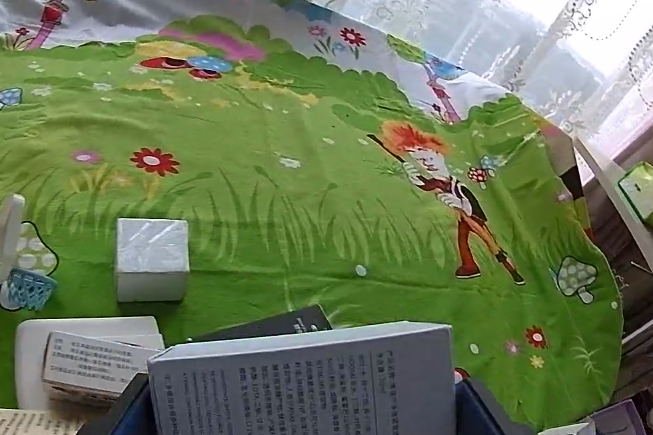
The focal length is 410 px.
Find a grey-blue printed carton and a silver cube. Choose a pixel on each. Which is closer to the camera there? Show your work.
Grey-blue printed carton: at (308, 406), depth ≈ 9.7 cm
Silver cube: at (151, 259), depth ≈ 22.1 cm
Comparison: 9.7 < 22.1
Closer: grey-blue printed carton
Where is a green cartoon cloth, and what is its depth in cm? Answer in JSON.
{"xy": [248, 152], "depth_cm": 36.3}
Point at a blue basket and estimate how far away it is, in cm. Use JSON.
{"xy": [30, 288], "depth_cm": 19.3}
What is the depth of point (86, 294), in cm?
22.4
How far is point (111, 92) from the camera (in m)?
0.34
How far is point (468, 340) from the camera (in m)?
0.33
